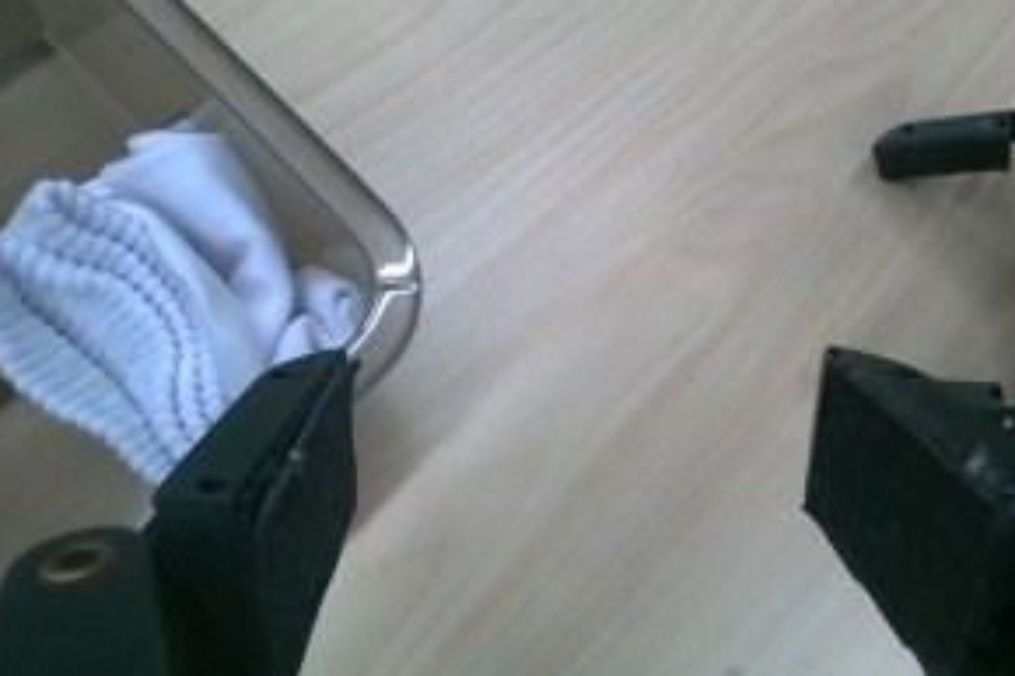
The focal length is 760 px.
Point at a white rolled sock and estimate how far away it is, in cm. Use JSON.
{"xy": [145, 309], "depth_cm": 15.5}
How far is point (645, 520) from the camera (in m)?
0.23
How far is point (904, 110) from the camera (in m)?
0.28
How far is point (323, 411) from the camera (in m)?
0.09
